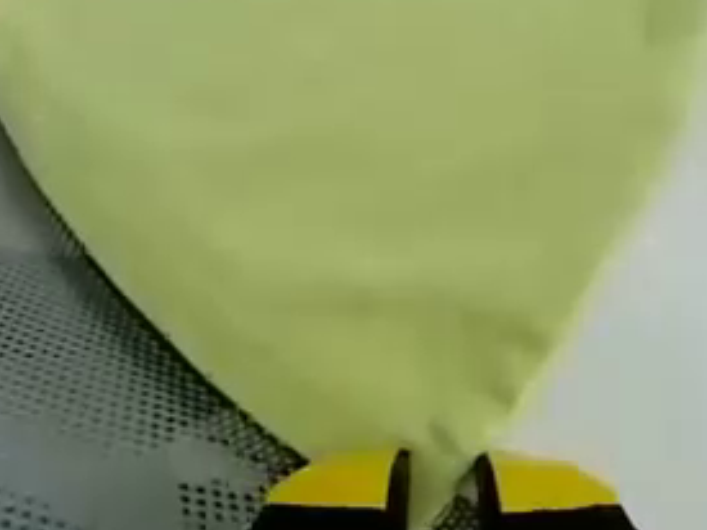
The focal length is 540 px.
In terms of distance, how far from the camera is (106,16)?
0.640 ft

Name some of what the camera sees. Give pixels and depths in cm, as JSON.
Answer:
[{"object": "yellow garment", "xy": [340, 86], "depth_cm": 15.5}]

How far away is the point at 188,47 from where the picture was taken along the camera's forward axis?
176mm

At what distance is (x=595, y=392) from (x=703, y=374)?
28 millimetres

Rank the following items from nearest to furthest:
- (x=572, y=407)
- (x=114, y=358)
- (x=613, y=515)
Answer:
(x=613, y=515)
(x=572, y=407)
(x=114, y=358)

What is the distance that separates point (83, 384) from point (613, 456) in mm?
153

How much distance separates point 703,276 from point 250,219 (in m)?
0.12

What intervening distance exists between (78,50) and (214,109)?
8.6cm

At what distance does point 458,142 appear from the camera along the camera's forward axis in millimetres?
141

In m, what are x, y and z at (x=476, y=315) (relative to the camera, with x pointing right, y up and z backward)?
(0.029, -0.012, -0.128)

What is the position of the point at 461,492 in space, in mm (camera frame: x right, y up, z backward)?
(24, -54, -120)

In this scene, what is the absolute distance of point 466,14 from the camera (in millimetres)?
151

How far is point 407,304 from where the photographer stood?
13.3cm

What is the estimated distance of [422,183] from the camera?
0.14 metres

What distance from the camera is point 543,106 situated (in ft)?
0.45

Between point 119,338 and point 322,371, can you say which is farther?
point 119,338

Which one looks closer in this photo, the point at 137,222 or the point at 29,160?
the point at 137,222

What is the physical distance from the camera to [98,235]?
165 mm
